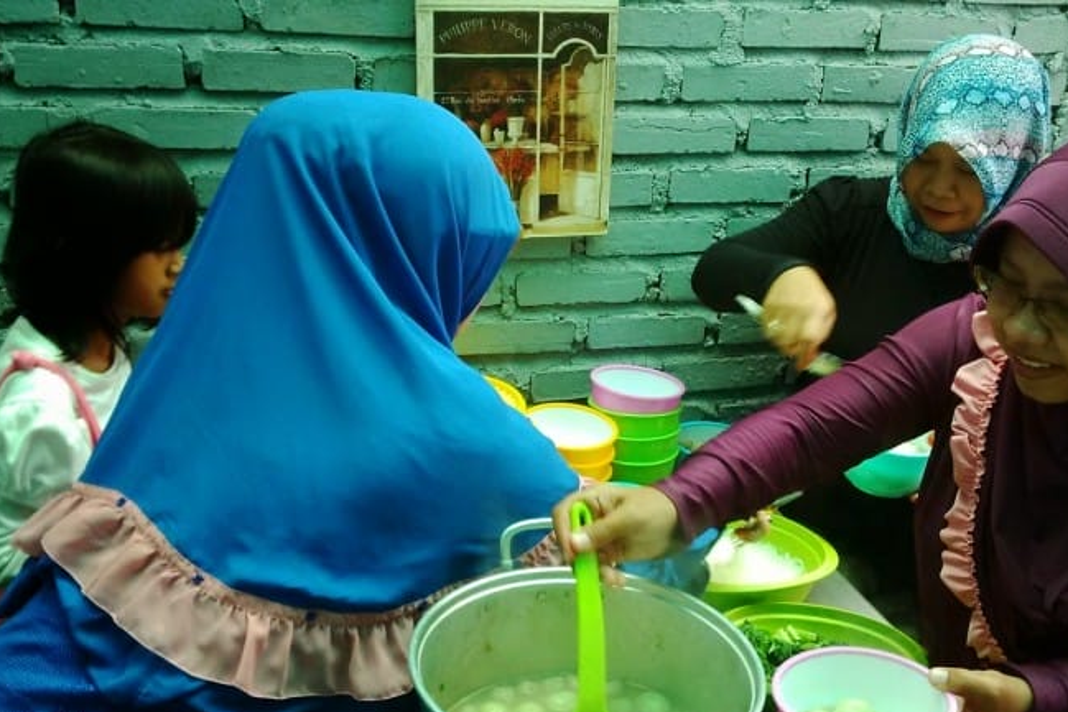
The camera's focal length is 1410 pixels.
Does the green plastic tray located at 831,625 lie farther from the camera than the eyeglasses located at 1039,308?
yes
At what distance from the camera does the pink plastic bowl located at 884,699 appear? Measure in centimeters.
approximately 124.6 centimeters
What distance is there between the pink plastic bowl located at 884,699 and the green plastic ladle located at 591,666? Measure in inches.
approximately 10.9 inches
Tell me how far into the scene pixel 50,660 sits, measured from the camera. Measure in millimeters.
approximately 1235 millimeters
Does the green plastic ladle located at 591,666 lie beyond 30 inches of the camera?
yes
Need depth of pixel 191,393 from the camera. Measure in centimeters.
approximately 124.3 centimeters
